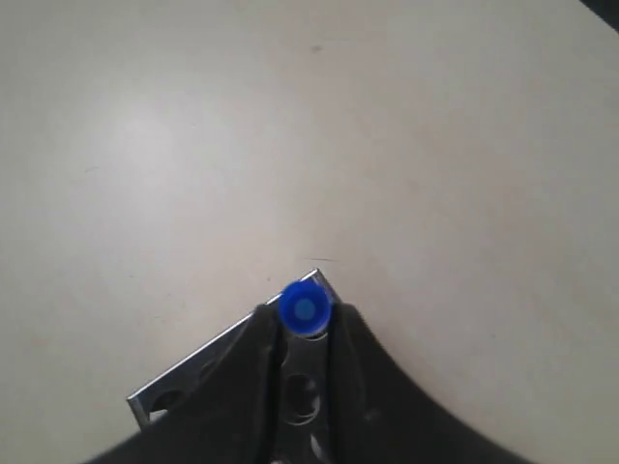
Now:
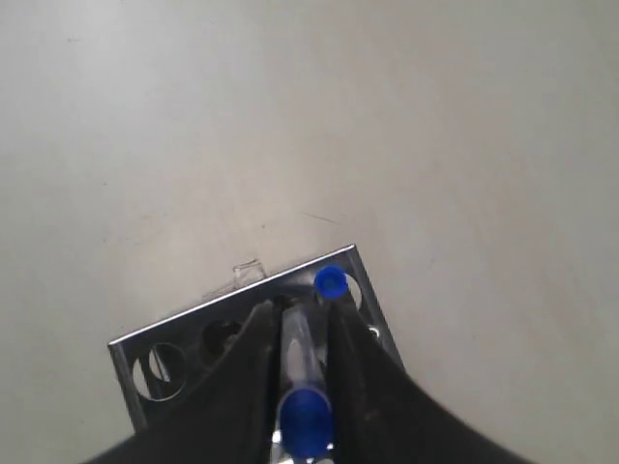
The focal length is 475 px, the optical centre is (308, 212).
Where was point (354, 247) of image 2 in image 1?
[321, 272]
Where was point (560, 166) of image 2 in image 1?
[539, 155]
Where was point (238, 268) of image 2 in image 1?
hidden
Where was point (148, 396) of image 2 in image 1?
hidden
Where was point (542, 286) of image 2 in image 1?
[552, 273]
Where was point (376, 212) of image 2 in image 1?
[369, 242]
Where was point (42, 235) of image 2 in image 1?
[90, 331]
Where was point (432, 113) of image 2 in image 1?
[401, 142]
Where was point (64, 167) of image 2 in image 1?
[99, 271]
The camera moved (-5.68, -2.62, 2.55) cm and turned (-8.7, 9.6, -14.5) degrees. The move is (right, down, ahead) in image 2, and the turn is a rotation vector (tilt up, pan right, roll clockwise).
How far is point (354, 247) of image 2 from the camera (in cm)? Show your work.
Same point in image 1: (321, 272)
Lens distortion: small
Without the rotation = (321, 272) rotated by (8.7, -9.6, 14.5) degrees = (235, 192)
Parallax in x = 235 − 354 = -119 px
Pixels from centre = 235 − 308 = -73 px
Depth = (focal length × move right − pixels from centre × move ahead) / parallax = (475 × (-5.68) − (-73) × 2.55) / (-119) = (-2698 − (-186.15)) / (-119) = -2511.85 / (-119) = 21.1 cm
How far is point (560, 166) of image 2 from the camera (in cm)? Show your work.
Same point in image 1: (539, 155)
Lens distortion: small
Without the rotation = (539, 155) rotated by (8.7, -9.6, 14.5) degrees = (467, 135)
Parallax in x = 467 − 560 = -93 px
Pixels from centre = 467 − 308 = 159 px
Depth = (focal length × move right − pixels from centre × move ahead) / parallax = (475 × (-5.68) − 159 × 2.55) / (-93) = (-2698 − 405.45) / (-93) = -3103.45 / (-93) = 33.4 cm
